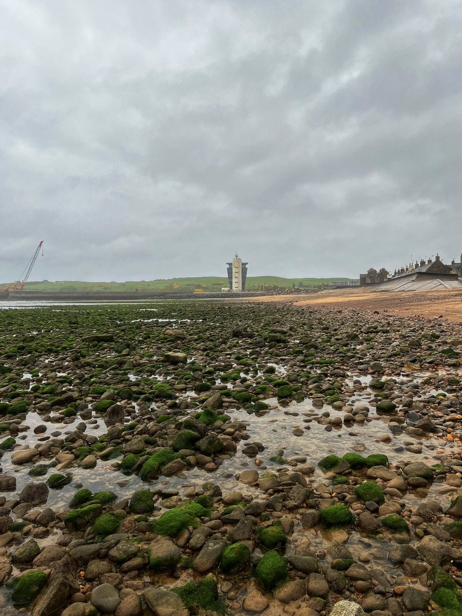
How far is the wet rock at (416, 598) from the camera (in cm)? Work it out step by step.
Edges: (402, 598), (430, 598)
Physical size: about 25.0 cm
Size in pixels = 430 - 402 = 28 px
Focal length: about 340 px
Depth = focal length * physical size / size in pixels = 340 * 25.0 / 28 = 303.6 cm
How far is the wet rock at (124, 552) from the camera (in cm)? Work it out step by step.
Edges: (112, 561), (134, 543)
Physical size: about 31.6 cm
Size in pixels = sqrt((134 - 112)^2 + (561 - 543)^2) = 28 px
Depth = focal length * physical size / size in pixels = 340 * 31.6 / 28 = 383.7 cm
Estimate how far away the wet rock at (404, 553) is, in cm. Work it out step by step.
Edges: (388, 554), (418, 554)
Physical size: about 32.1 cm
Size in pixels = 418 - 388 = 30 px
Depth = focal length * physical size / size in pixels = 340 * 32.1 / 30 = 363.8 cm
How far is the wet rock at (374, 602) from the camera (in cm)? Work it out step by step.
Edges: (360, 602), (385, 602)
Physical size: about 21.7 cm
Size in pixels = 385 - 360 = 25 px
Depth = focal length * physical size / size in pixels = 340 * 21.7 / 25 = 295.1 cm
